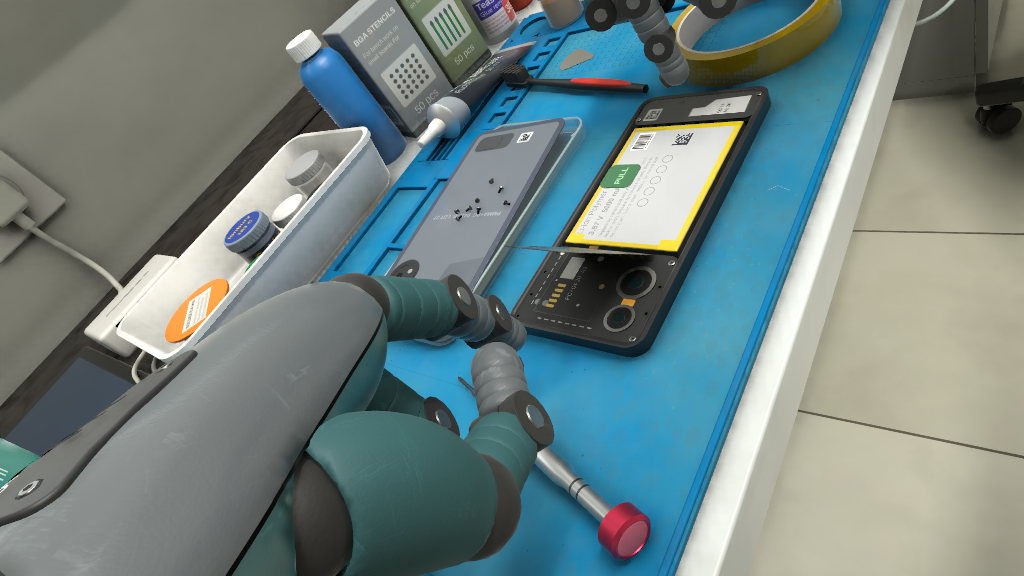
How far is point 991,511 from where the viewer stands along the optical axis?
2.524 feet

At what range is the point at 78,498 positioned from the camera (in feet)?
0.239

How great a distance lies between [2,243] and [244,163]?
0.238 m

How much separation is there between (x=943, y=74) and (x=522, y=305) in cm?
132.2

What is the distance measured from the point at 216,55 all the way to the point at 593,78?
20.89 inches

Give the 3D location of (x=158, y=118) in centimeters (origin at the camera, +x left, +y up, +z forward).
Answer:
(39.3, 18.8, 67.2)

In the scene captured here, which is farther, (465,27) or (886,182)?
(886,182)

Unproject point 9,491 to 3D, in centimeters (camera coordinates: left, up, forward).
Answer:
(6.5, -2.6, 7.8)

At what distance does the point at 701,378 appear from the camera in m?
0.224

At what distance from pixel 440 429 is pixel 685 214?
0.631 feet

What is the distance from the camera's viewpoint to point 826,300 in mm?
247

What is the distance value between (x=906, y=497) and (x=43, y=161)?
43.52 inches

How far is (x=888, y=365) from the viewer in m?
0.947

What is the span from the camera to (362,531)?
0.092 metres

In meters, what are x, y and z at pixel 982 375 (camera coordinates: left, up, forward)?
(-0.679, -0.126, 0.873)

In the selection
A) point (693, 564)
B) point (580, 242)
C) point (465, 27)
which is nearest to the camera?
point (693, 564)

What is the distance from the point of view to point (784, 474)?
92.1cm

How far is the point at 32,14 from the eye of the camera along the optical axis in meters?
0.584

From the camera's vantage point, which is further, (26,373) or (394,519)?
(26,373)

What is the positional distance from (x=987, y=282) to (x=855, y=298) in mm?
183

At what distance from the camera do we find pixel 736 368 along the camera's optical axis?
220mm

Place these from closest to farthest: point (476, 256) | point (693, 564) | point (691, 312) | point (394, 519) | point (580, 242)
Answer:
point (394, 519) < point (693, 564) < point (691, 312) < point (580, 242) < point (476, 256)

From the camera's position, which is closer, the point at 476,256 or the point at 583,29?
the point at 476,256
